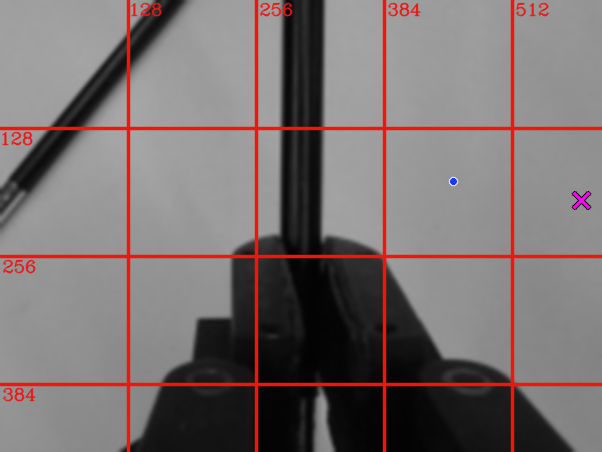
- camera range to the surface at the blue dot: 200 mm.
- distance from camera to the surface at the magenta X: 199 mm.
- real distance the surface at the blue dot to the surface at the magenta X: 41 mm.
